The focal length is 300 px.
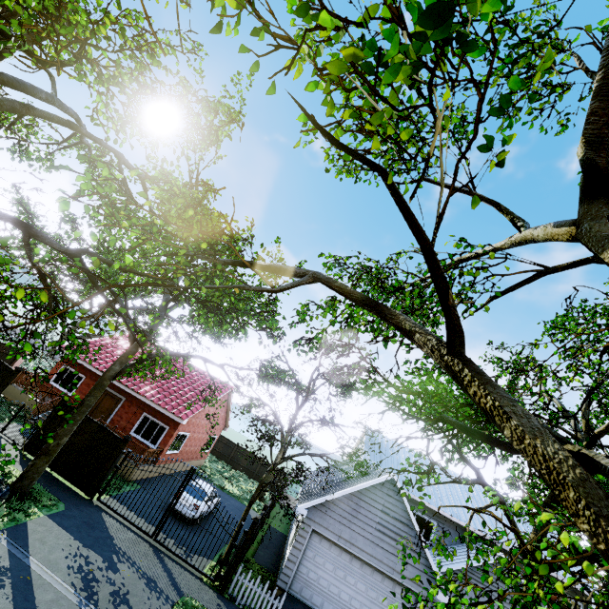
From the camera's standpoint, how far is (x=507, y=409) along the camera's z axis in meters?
2.54

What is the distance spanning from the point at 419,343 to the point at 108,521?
48.6 ft

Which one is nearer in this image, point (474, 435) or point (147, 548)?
point (474, 435)

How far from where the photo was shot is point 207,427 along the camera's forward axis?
2425 cm

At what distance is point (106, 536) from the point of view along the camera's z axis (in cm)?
1109

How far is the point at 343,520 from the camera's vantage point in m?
13.9

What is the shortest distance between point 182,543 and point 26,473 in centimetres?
678

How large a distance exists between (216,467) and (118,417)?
13.1m

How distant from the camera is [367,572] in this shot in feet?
43.2

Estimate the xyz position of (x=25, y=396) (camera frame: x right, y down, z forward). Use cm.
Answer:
(-1661, 546, 1811)

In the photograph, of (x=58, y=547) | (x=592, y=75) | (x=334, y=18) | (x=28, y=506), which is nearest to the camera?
(x=334, y=18)

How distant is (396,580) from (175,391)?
16.3 metres

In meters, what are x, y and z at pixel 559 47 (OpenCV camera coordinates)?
(4.07, -4.10, 4.86)

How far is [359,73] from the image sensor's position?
191 centimetres

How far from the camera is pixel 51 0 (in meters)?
5.39

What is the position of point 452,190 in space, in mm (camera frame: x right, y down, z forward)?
(1341, -1031, 2760)

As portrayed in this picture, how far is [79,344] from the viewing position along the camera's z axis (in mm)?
7469

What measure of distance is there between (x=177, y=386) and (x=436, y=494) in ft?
65.4

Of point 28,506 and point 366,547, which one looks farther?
point 366,547

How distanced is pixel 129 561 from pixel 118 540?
3.87 feet

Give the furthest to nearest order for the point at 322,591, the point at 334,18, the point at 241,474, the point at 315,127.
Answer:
the point at 241,474, the point at 322,591, the point at 315,127, the point at 334,18

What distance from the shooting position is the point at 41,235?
6398 mm

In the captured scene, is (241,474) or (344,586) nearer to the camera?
(344,586)
